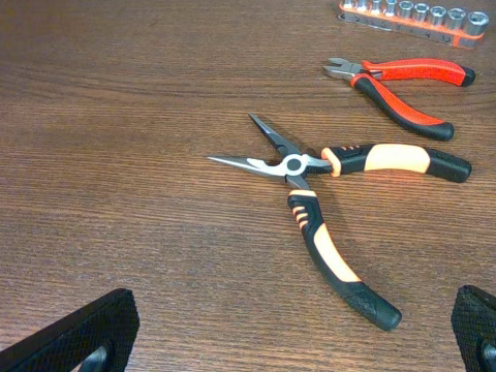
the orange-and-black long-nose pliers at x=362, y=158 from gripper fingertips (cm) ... 13.2
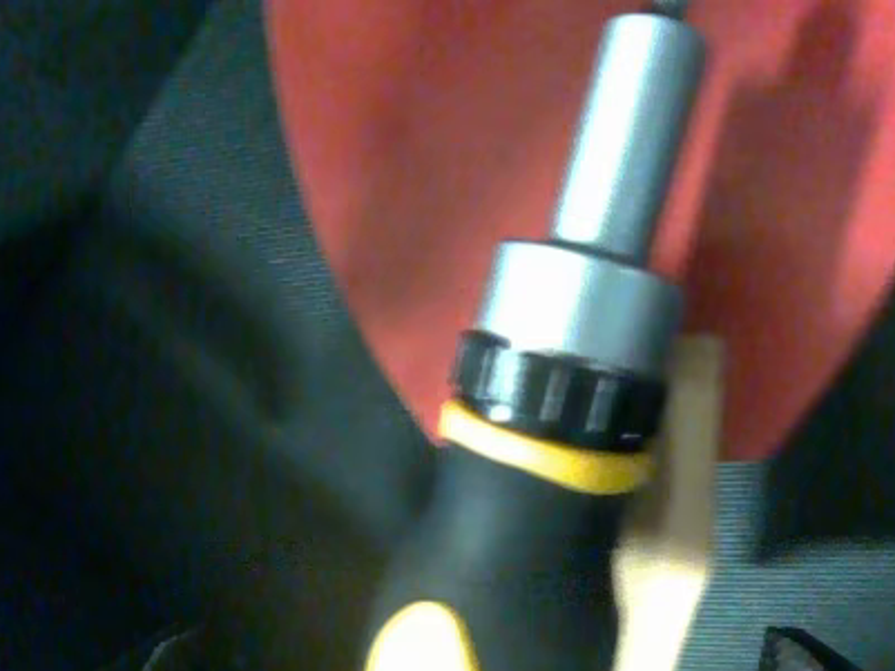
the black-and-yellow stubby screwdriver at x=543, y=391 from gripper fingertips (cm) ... 4.3
